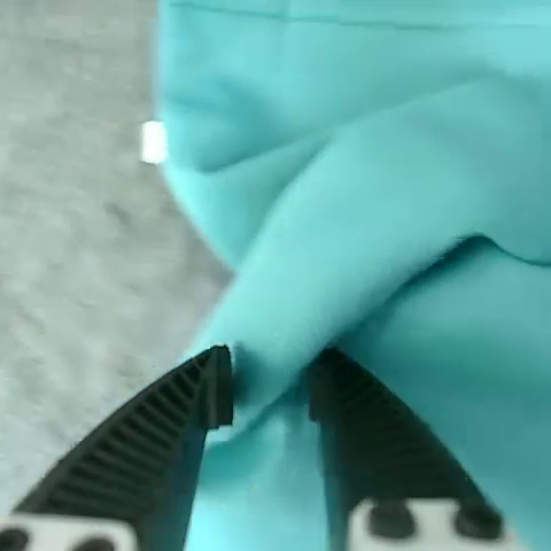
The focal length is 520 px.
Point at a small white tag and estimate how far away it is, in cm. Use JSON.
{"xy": [154, 142], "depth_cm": 18.6}
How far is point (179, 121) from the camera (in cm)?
17.5
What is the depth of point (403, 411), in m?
0.105
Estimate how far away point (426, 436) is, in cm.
9.7
